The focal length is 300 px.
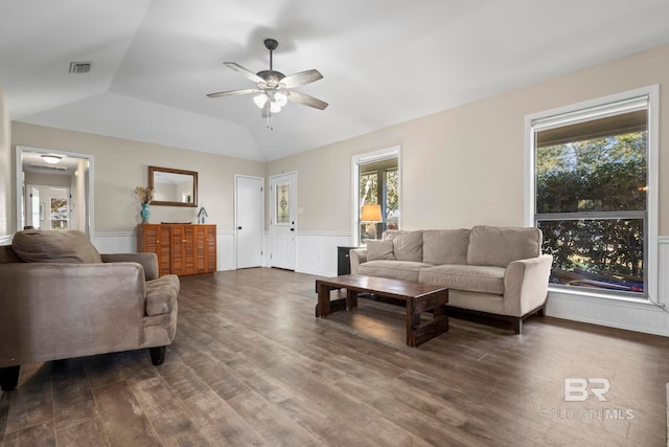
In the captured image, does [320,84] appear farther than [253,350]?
Yes

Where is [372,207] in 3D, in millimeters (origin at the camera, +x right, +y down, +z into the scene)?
(570, -234, 4555)

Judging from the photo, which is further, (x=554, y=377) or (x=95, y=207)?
(x=95, y=207)

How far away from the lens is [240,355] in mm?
2258

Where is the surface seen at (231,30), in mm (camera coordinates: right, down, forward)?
(-1066, -1991, 3154)

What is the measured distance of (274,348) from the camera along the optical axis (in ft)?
7.85

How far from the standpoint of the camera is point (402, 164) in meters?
4.68

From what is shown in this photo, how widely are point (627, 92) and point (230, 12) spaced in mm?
3816

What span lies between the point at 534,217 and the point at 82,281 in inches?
165

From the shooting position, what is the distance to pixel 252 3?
109 inches

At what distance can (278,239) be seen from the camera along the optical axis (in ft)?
23.0

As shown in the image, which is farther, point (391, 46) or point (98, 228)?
point (98, 228)

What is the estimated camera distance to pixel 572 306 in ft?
10.3

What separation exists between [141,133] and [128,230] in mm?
1780

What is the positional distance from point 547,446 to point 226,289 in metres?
4.13

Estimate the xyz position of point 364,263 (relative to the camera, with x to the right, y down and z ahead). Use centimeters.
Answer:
(40, 53, 409)

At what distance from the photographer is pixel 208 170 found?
21.3 ft

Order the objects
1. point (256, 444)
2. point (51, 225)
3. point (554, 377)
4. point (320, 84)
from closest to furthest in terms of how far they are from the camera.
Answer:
point (256, 444) → point (554, 377) → point (320, 84) → point (51, 225)

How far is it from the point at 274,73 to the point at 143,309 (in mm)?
2402

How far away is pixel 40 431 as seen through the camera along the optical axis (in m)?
1.41

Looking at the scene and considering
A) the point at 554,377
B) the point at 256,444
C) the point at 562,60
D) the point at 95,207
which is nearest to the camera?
the point at 256,444

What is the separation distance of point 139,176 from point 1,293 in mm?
4472

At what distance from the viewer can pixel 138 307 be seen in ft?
6.53
